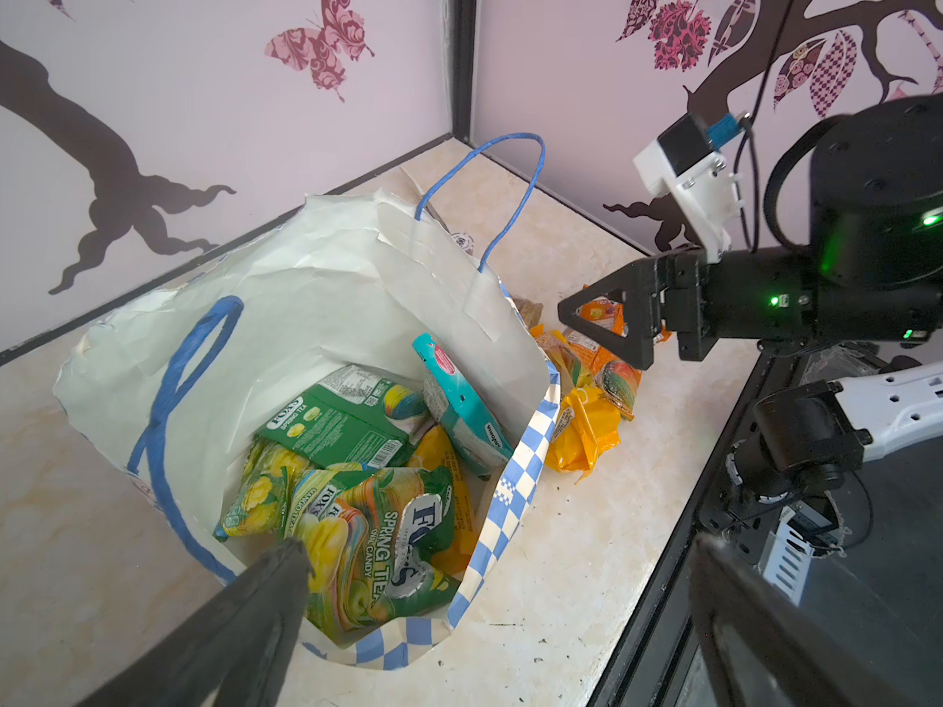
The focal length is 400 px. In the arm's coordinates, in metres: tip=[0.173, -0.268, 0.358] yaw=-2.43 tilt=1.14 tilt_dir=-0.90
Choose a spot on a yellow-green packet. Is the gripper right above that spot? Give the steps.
Yellow-green packet: pixel (362, 538)
Where the gripper would land: (460, 644)
Offset right in the picture ≈ -0.082 m
Offset up in the picture ≈ 0.060 m
Picture right, in the arm's axes = (cos(yaw), sin(yaw)) = (cos(-2.43), sin(-2.43)) = (-0.757, -0.653)
Picture up, in the arm's axes = (-sin(yaw), cos(yaw)) = (0.653, -0.757)
Move = offset right × picture right + offset up × picture up = -0.082 × (-0.757, -0.653) + 0.060 × (0.653, -0.757) = (0.101, 0.008) m
New position = tip + move = (0.173, -0.268) + (0.101, 0.008) = (0.274, -0.260) m
Distance to move = √(0.101² + 0.008²) = 0.101 m
Lined up (within 0.02 m)? 0.101 ≥ 0.02, so no
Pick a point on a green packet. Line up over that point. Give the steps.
Green packet: pixel (338, 422)
Where the gripper would land: (460, 644)
Offset right in the picture ≈ -0.140 m
Offset up in the picture ≈ 0.180 m
Picture right, in the arm's axes = (cos(yaw), sin(yaw)) = (cos(-2.43), sin(-2.43)) = (-0.757, -0.653)
Picture up, in the arm's axes = (-sin(yaw), cos(yaw)) = (0.653, -0.757)
Move = offset right × picture right + offset up × picture up = -0.140 × (-0.757, -0.653) + 0.180 × (0.653, -0.757) = (0.224, -0.045) m
New position = tip + move = (0.173, -0.268) + (0.224, -0.045) = (0.397, -0.313) m
Distance to move = √(0.224² + (-0.045)²) = 0.228 m
Lined up already (within 0.02 m)? 0.228 ≥ 0.02, so no
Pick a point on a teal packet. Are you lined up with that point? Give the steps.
Teal packet: pixel (460, 410)
Where the gripper would land: (460, 644)
Offset right in the picture ≈ -0.010 m
Offset up in the picture ≈ 0.150 m
Picture right, in the arm's axes = (cos(yaw), sin(yaw)) = (cos(-2.43), sin(-2.43)) = (-0.757, -0.653)
Picture up, in the arm's axes = (-sin(yaw), cos(yaw)) = (0.653, -0.757)
Move = offset right × picture right + offset up × picture up = -0.010 × (-0.757, -0.653) + 0.150 × (0.653, -0.757) = (0.106, -0.107) m
New position = tip + move = (0.173, -0.268) + (0.106, -0.107) = (0.279, -0.375) m
Distance to move = √(0.106² + (-0.107)²) = 0.151 m
Lined up (within 0.02 m)? 0.151 ≥ 0.02, so no
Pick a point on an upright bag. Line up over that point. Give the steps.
Upright bag: pixel (320, 287)
Where the gripper would land: (460, 644)
Offset right in the picture ≈ -0.144 m
Offset up in the picture ≈ 0.245 m
Picture right, in the arm's axes = (cos(yaw), sin(yaw)) = (cos(-2.43), sin(-2.43)) = (-0.757, -0.653)
Picture up, in the arm's axes = (-sin(yaw), cos(yaw)) = (0.653, -0.757)
Move = offset right × picture right + offset up × picture up = -0.144 × (-0.757, -0.653) + 0.245 × (0.653, -0.757) = (0.269, -0.091) m
New position = tip + move = (0.173, -0.268) + (0.269, -0.091) = (0.442, -0.359) m
Distance to move = √(0.269² + (-0.091)²) = 0.284 m
Lined up already (within 0.02 m)? 0.284 ≥ 0.02, so no
